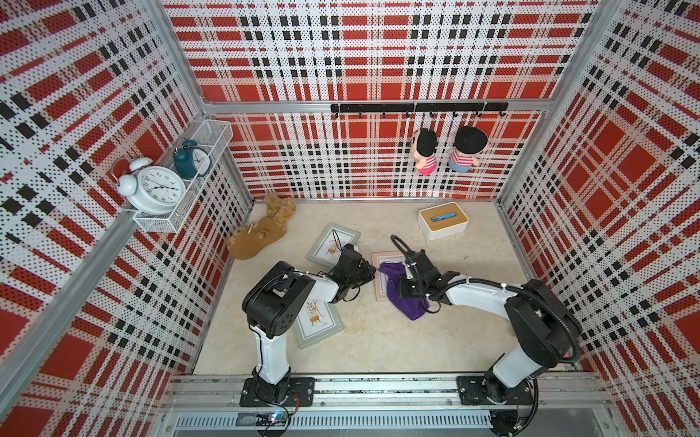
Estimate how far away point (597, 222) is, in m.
0.77
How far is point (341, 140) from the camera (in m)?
1.05
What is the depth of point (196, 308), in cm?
89.3
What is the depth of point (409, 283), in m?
0.82
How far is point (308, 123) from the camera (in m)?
0.98
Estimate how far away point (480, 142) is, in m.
0.95
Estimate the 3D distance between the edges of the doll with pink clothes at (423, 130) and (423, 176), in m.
0.17
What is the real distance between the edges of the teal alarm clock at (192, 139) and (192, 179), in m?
0.12
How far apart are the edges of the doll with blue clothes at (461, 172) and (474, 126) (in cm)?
17.0
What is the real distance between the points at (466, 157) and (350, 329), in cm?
74.0
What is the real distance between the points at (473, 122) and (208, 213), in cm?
102.9
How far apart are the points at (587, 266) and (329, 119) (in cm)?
96.9
